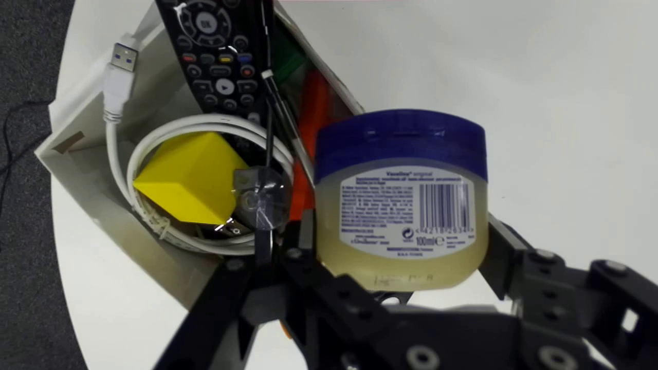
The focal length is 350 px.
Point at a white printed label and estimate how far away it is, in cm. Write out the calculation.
Location: (407, 203)
Edge pixels: (340, 212), (474, 212)
Size in the image = 474 − 340 = 134 px
True size ≈ 5.1 cm
Depth = focal length × true size ÷ size in the image = 350 × 5.1 ÷ 134 = 13.3 cm
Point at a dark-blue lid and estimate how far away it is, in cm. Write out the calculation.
Location: (401, 132)
Edge pixels: (316, 147), (484, 144)
Size in the image = √((484 − 316)² + (147 − 144)²) = 168 px
True size ≈ 6.9 cm
Depth = focal length × true size ÷ size in the image = 350 × 6.9 ÷ 168 = 14.4 cm
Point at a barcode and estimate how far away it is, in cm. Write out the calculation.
Location: (444, 197)
Edge pixels: (419, 208), (470, 208)
Size in the image = 470 − 419 = 51 px
True size ≈ 2.0 cm
Depth = focal length × true size ÷ size in the image = 350 × 2.0 ÷ 51 = 13.7 cm
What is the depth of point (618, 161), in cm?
30.0
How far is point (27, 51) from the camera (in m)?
1.048
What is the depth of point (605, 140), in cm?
29.6
